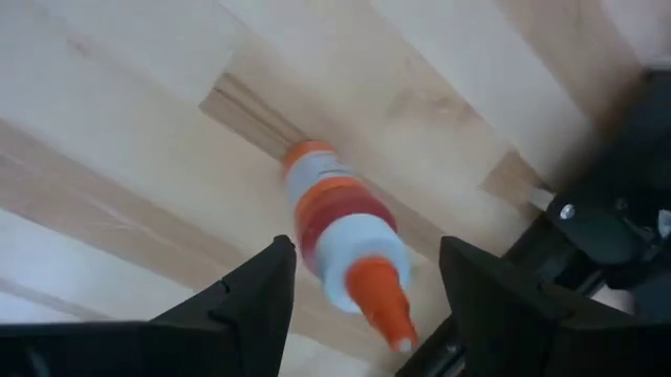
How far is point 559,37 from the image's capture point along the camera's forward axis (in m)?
0.187

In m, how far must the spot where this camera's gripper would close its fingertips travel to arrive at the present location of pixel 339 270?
0.019

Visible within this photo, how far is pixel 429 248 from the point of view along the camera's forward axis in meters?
0.220

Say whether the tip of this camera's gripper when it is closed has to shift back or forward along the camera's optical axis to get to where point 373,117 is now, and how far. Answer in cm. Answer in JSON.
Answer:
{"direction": "forward", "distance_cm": 7.1}

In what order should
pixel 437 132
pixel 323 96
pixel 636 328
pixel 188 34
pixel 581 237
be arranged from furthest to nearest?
pixel 581 237, pixel 437 132, pixel 323 96, pixel 188 34, pixel 636 328

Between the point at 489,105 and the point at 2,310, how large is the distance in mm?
283

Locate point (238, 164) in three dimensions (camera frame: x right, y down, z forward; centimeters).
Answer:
(-5.0, -1.3, 17.4)

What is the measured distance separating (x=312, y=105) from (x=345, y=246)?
0.319 feet

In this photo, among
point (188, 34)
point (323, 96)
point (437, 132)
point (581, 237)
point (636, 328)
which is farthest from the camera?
point (581, 237)

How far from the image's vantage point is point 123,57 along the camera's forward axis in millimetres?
145

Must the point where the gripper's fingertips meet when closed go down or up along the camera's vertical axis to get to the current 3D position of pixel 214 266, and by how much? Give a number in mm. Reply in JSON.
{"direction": "down", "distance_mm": 24}

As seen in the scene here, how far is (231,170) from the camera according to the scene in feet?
0.570

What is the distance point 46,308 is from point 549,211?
0.957 ft

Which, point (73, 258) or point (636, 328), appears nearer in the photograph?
point (636, 328)

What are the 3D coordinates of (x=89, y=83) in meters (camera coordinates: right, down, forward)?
(-0.108, -0.047, 0.146)

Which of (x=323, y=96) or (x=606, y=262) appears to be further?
(x=606, y=262)

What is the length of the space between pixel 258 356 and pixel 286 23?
140mm

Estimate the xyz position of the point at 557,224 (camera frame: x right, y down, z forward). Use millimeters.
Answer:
(136, 21, 208)

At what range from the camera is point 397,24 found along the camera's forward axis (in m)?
0.165

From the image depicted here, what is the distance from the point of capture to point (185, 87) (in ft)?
0.509

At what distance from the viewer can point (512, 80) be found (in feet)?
0.623

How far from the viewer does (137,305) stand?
7.49 inches

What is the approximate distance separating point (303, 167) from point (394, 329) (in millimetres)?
87

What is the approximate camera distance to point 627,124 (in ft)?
0.629

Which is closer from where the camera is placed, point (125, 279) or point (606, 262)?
point (125, 279)

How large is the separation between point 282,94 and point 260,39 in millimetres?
26

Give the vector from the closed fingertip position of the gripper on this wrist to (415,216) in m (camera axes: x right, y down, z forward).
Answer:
(0.038, -0.003, 0.100)
